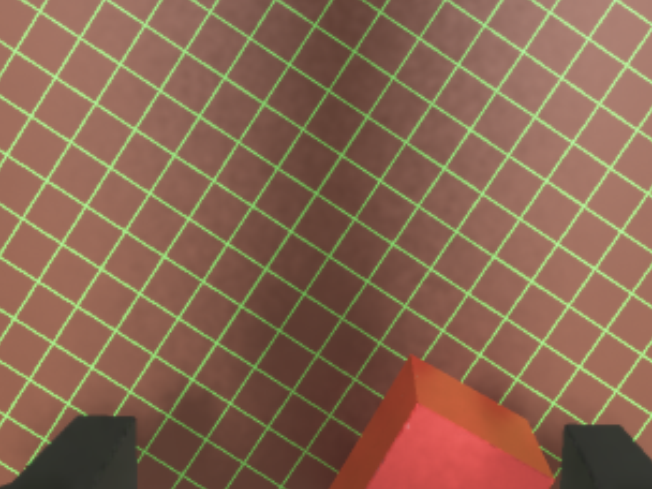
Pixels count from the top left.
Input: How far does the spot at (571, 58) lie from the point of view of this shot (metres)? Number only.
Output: 0.199
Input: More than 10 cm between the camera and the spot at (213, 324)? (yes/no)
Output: yes
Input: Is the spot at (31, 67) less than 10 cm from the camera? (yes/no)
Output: no
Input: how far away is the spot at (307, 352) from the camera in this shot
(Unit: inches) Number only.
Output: 8.5
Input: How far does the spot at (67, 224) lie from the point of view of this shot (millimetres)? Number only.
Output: 212
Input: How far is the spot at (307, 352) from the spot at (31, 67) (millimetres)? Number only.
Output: 93
